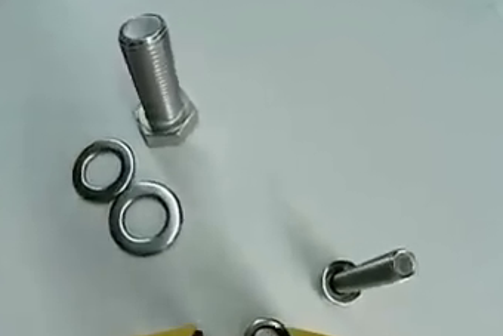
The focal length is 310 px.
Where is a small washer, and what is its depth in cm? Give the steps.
Location: (147, 188)
Edges: (119, 245), (172, 193)
Apparent span = sqrt((172 - 119)^2 + (245 - 193)^2) = 74 px
Real span: about 3.5 cm
Depth = focal length * real span / apparent span = 310 * 3.5 / 74 = 14.7 cm
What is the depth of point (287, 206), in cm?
14.7
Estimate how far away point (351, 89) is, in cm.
17.3
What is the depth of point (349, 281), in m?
0.109
